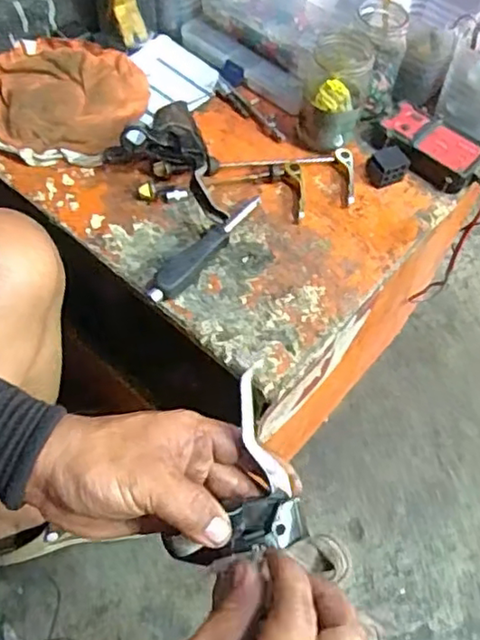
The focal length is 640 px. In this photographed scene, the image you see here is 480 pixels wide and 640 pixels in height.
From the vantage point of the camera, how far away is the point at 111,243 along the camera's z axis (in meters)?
0.574

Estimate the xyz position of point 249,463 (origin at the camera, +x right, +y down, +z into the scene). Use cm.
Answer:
(0.6, 9.4, 43.1)

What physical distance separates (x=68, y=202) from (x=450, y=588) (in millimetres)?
721

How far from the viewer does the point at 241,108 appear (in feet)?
2.193

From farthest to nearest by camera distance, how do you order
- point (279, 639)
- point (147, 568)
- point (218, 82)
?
point (147, 568) > point (218, 82) > point (279, 639)

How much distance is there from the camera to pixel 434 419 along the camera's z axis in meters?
1.016

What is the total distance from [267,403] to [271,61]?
37.8 centimetres

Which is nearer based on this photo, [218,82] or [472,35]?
[472,35]

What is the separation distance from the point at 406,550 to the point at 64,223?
66.2cm

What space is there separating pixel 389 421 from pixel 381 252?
1.609 ft

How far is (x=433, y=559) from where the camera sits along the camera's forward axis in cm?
91.6

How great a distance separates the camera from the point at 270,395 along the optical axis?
514 millimetres

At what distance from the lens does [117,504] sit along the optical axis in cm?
37.2

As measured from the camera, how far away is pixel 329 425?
101.1 cm

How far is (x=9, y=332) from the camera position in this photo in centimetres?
48.9

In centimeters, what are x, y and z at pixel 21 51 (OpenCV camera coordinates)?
(-22.9, -28.2, 65.6)

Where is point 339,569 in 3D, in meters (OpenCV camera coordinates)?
(0.059, 0.148, 0.388)

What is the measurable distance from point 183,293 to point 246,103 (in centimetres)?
24.6

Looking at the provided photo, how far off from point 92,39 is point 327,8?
0.258 m

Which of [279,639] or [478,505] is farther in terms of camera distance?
[478,505]

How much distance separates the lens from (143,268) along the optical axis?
563 millimetres

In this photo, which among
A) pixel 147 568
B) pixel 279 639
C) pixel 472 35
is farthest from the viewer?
pixel 147 568
